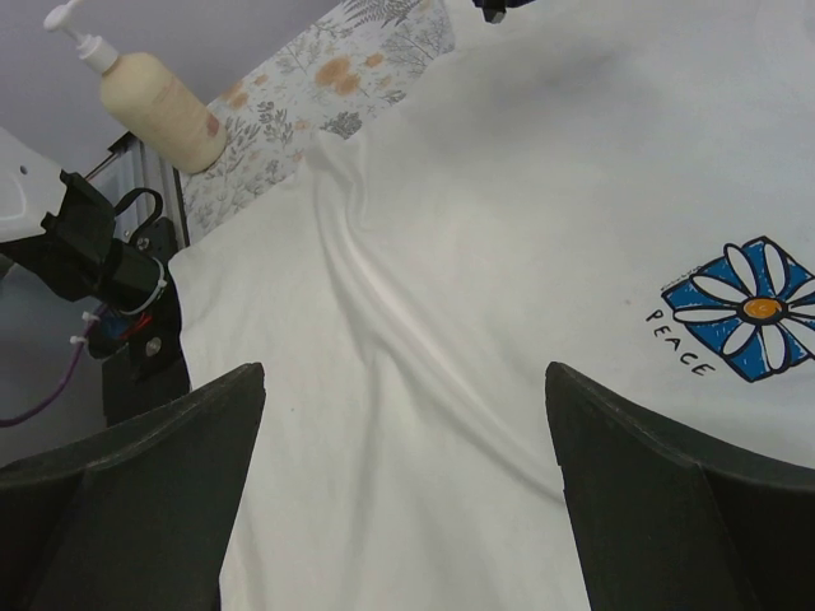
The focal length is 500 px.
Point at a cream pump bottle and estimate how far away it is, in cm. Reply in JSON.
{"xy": [143, 94], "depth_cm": 50.2}
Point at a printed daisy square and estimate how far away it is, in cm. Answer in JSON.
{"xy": [745, 304], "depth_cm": 27.7}
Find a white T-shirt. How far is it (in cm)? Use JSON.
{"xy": [583, 194], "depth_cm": 35.4}
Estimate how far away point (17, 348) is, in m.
0.61
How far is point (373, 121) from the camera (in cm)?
49.0
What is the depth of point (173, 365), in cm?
46.7
